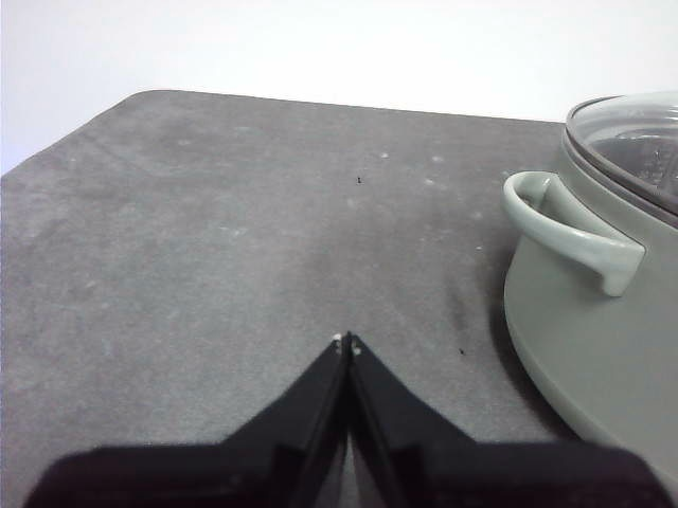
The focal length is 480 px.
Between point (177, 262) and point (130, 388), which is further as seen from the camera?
point (177, 262)

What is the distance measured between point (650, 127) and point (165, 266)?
0.350 metres

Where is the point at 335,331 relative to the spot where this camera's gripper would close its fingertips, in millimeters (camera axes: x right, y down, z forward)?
(-8, 24, 183)

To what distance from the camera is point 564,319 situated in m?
0.232

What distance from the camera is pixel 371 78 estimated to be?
2.368 feet

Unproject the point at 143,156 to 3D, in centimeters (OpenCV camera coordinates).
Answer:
(-22.4, -10.9, 53.1)

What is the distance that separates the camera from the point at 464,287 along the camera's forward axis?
36.6 cm

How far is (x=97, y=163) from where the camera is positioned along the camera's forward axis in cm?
50.8

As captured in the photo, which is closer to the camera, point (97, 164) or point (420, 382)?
point (420, 382)

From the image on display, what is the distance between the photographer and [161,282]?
0.347 m

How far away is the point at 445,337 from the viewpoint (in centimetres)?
31.9

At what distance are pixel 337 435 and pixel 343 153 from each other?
0.496m

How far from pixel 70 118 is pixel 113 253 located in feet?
1.722

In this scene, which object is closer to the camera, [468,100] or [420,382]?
[420,382]

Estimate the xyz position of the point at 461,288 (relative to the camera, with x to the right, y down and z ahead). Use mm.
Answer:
(87, 26, 365)

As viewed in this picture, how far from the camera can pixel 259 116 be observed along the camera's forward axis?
67.2 cm

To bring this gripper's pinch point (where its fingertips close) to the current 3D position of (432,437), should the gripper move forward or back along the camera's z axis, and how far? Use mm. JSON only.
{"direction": "back", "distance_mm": 53}

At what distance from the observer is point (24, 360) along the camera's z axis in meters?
0.279

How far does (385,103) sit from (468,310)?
483mm

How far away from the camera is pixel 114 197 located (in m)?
0.449

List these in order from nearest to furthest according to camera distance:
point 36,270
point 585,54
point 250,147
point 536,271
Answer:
1. point 536,271
2. point 36,270
3. point 250,147
4. point 585,54

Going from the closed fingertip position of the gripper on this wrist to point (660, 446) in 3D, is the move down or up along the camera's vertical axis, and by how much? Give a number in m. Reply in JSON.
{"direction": "down", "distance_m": 0.052}

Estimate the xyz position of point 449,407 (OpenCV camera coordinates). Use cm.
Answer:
(5.7, 8.6, 27.0)

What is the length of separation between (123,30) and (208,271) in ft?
1.728

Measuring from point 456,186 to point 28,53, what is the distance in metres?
0.671

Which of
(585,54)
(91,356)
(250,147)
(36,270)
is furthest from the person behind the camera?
(585,54)

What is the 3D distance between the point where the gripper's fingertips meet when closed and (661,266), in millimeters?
134
